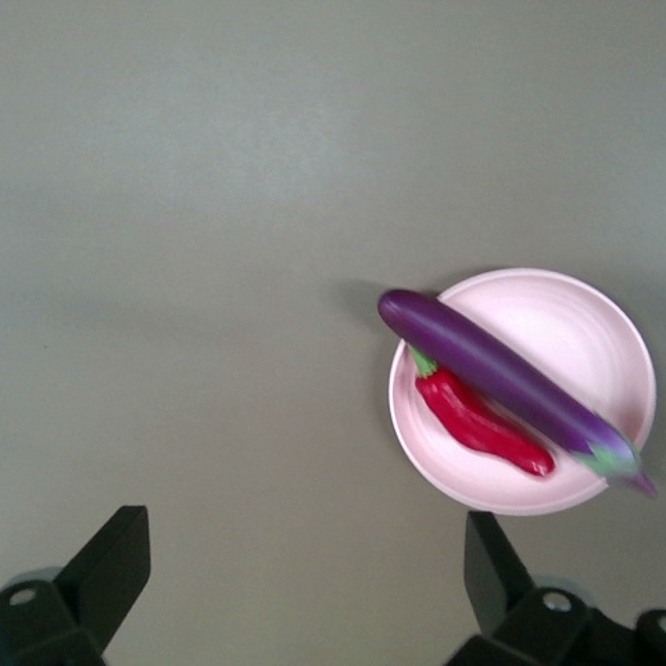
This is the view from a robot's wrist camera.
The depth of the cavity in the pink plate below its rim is 2.4 cm.
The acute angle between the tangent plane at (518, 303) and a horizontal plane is 13 degrees.
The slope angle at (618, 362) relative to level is 30 degrees.
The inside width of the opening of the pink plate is 18.9 cm.
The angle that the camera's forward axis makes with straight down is 17 degrees.
